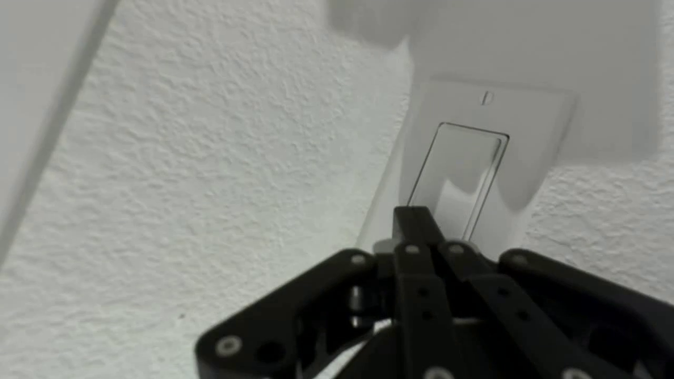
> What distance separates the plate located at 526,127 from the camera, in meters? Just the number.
0.171
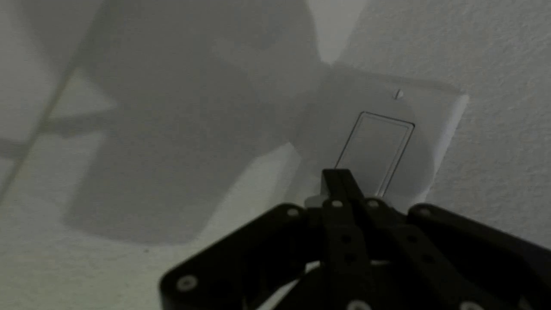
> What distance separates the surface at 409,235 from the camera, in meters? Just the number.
0.099
